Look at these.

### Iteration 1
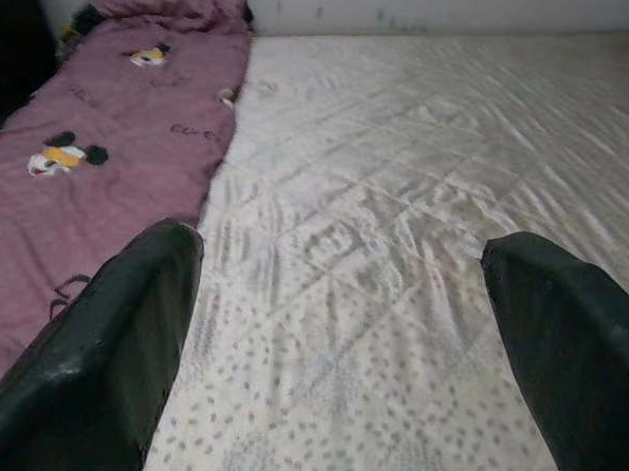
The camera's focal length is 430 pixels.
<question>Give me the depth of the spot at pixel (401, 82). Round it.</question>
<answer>105 cm.</answer>

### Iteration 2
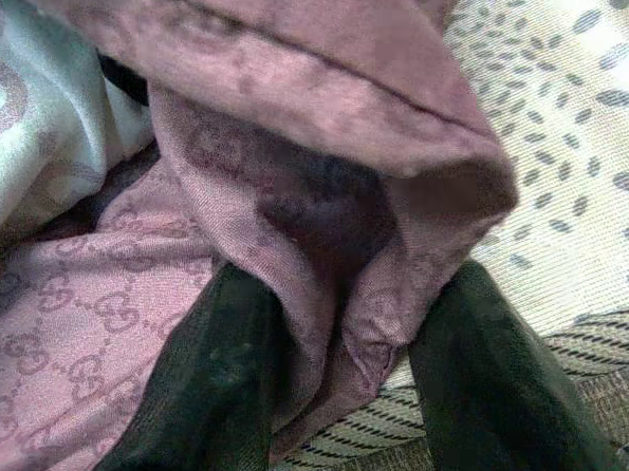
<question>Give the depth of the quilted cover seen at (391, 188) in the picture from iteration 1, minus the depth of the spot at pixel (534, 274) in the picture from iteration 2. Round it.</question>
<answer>62 cm.</answer>
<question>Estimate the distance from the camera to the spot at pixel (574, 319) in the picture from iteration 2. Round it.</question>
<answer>8 cm.</answer>
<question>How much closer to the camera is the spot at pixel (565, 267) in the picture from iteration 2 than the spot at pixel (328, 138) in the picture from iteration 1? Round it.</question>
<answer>74 cm.</answer>
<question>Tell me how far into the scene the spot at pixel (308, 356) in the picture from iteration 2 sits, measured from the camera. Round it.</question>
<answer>8 cm.</answer>
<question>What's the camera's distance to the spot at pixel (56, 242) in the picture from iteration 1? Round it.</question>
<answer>56 cm.</answer>
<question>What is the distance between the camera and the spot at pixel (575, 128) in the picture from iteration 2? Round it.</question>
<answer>10 cm.</answer>
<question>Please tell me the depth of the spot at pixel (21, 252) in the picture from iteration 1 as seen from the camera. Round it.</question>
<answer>55 cm.</answer>
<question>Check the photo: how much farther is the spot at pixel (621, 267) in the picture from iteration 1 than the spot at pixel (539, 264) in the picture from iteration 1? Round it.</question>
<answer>49 cm.</answer>
